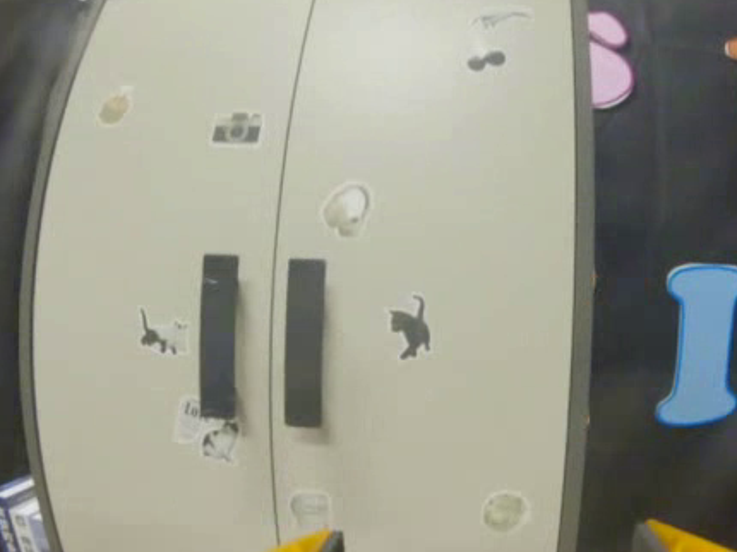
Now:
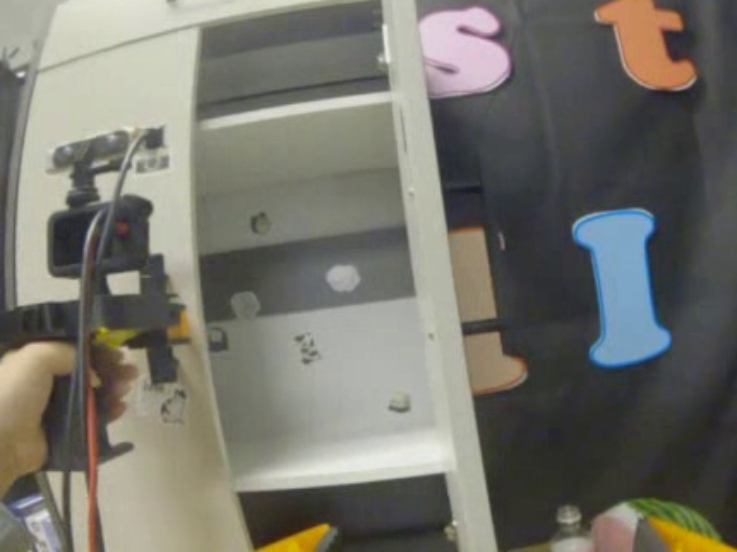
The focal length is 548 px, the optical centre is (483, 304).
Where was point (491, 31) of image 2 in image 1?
[617, 43]
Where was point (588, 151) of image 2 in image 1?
[696, 195]
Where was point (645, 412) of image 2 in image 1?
[695, 475]
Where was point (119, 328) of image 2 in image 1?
moved
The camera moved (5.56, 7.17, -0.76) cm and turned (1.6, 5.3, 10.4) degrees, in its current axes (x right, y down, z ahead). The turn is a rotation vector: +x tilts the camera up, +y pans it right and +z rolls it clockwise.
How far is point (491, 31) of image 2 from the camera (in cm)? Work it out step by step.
In image 1: (617, 43)
Lens distortion: too large to triangulate
Estimated depth ~ 96.1 cm
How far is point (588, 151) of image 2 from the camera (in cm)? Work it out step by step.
In image 1: (696, 195)
Lens distortion: too large to triangulate
Estimated depth ~ 96.3 cm
